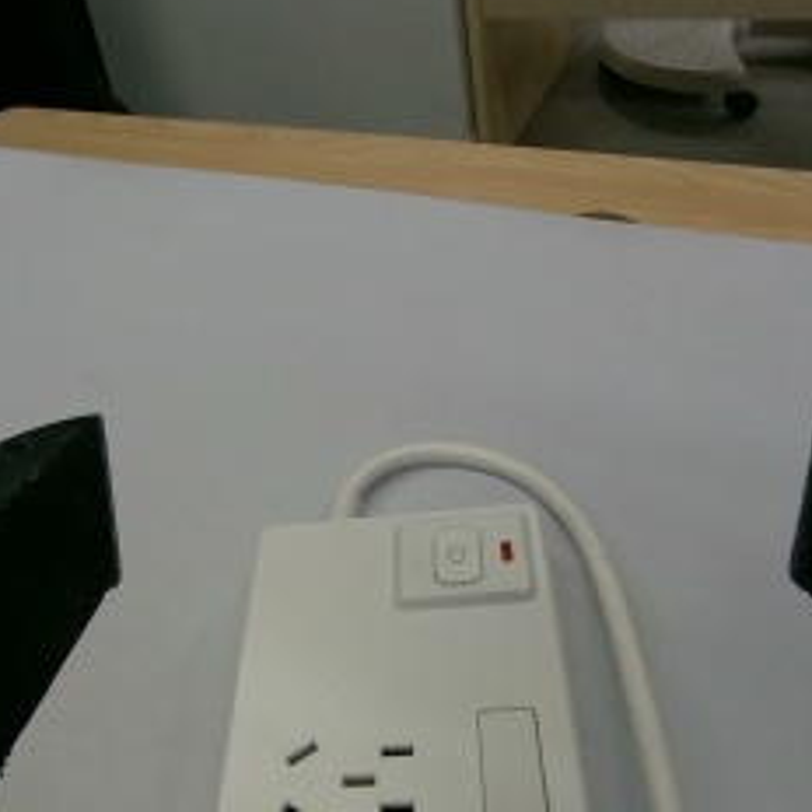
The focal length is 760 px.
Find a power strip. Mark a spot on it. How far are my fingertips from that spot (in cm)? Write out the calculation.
Where the fingertips would meet: at (447, 435), depth ≈ 11.2 cm
Power strip: at (400, 698), depth ≈ 18.8 cm
Forward = object depth - fingertip depth = 18.8 - 11.2 = 7.6 cm
Right of the fingertips ≈ -0.5 cm
Down from the fingertips ≈ 6.9 cm
Distance = sqrt(forward^2 + right^2 + down^2) = sqrt(7.6^2 + (-0.5)^2 + 6.9^2) = 10.3 cm
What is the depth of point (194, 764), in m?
0.209
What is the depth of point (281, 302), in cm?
35.7
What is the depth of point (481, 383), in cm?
29.7
